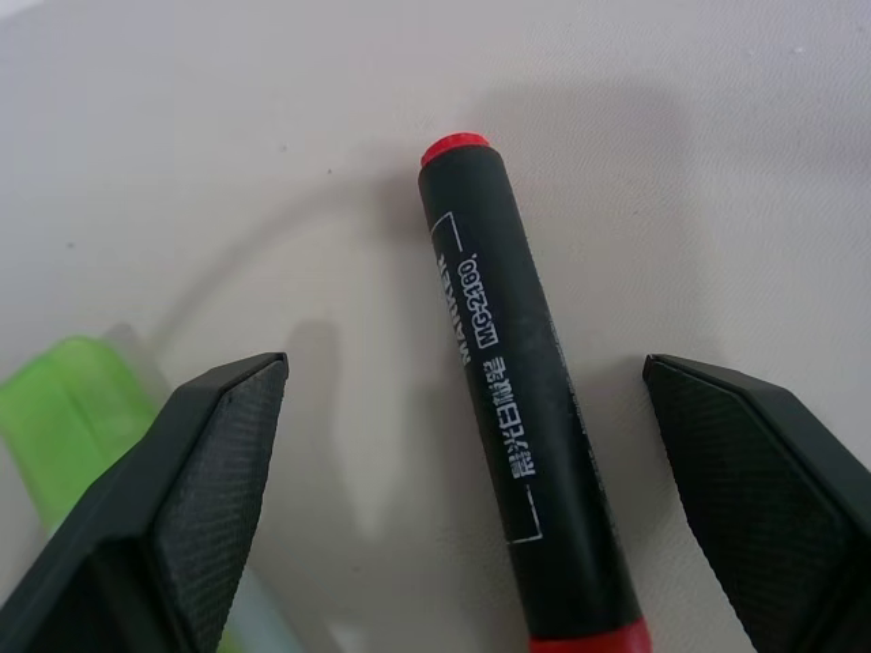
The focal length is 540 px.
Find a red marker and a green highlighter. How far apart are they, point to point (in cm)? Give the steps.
Red marker: at (511, 395), depth ≈ 9.3 cm
Green highlighter: at (68, 423), depth ≈ 11.0 cm
Difference in the image plane ≈ 8.9 cm
Depth difference = 11.0 - 9.3 = 1.7 cm
Straight-line distance = √(difference in the image plane² + depth difference²) = √(8.9² + 1.7²) = 9.1 cm
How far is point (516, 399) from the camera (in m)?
0.092
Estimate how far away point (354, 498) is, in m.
0.105
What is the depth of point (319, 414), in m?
0.112
